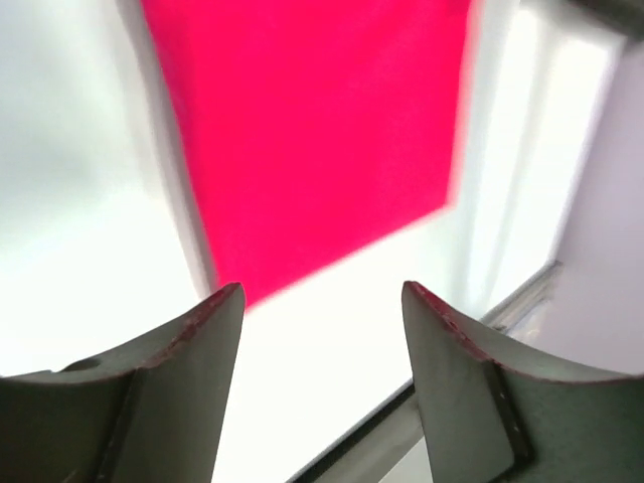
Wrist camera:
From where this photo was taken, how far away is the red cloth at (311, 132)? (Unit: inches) It's about 8.3 inches away.
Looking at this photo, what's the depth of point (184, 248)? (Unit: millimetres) The camera is 202 millimetres from point (184, 248).
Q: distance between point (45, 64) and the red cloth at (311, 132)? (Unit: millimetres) roughly 117 millimetres
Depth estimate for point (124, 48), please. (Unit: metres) Maybe 0.152 metres.
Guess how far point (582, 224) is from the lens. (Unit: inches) That's 26.5 inches.
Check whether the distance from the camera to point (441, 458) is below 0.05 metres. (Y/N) N.
